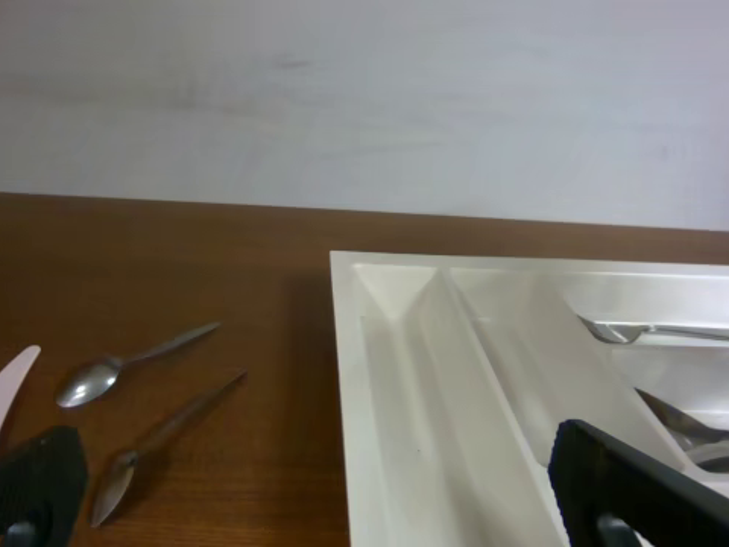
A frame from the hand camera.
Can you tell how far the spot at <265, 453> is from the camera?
About 29.5 cm.
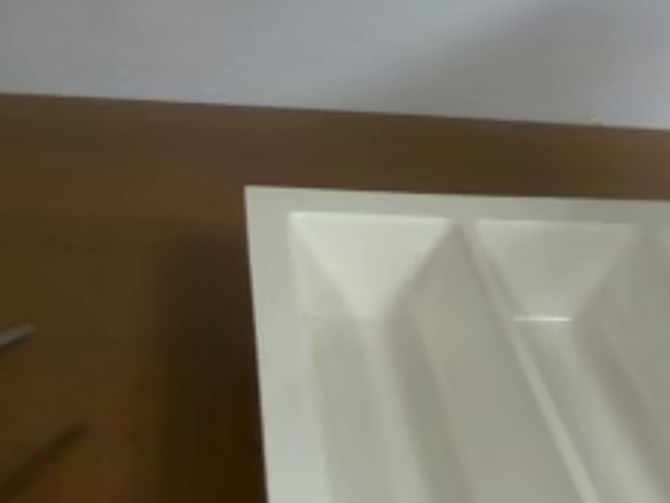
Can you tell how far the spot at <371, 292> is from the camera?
About 42.7 cm.
